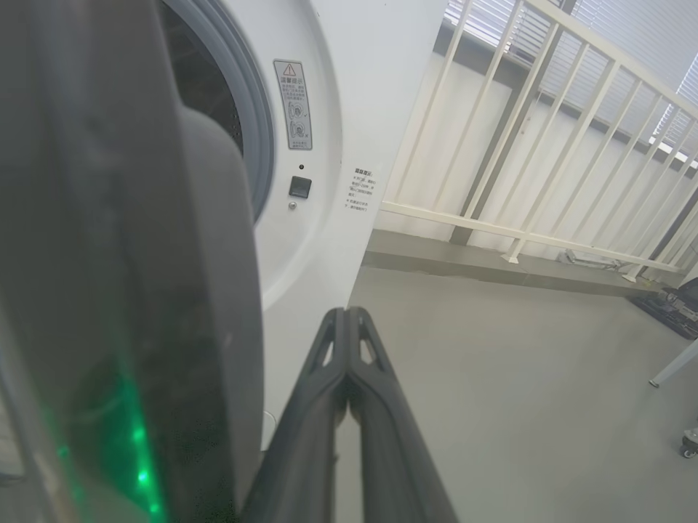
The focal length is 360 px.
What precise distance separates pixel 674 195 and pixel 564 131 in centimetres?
83.7

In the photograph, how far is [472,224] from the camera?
4.664 ft

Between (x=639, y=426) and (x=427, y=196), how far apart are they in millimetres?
957

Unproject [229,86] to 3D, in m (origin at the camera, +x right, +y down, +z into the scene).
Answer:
(-0.104, -0.153, 0.310)

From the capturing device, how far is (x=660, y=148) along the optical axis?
4.734 ft

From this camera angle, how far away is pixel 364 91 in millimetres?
335

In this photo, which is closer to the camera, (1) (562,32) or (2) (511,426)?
(2) (511,426)

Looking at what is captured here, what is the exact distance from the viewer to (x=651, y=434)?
2.977 feet

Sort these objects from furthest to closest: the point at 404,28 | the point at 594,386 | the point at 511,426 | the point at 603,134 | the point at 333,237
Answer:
the point at 603,134
the point at 594,386
the point at 511,426
the point at 333,237
the point at 404,28

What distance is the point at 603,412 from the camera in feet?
3.038

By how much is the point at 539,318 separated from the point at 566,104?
0.782 metres

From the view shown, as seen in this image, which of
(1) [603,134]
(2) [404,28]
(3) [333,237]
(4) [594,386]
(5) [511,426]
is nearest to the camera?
(2) [404,28]

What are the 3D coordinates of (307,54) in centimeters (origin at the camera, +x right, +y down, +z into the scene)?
(-3.7, -18.4, 31.3)

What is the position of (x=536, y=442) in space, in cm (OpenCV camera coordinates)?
(41.1, 39.5, 77.3)

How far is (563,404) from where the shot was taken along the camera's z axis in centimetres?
91.6

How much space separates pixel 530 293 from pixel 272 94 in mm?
1491

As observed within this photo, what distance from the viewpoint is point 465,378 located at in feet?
2.958

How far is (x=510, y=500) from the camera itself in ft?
2.076

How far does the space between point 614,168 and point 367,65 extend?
1.555 meters

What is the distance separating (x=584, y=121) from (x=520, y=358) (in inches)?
34.41

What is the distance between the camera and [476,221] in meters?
1.410

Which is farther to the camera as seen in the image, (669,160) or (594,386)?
(669,160)
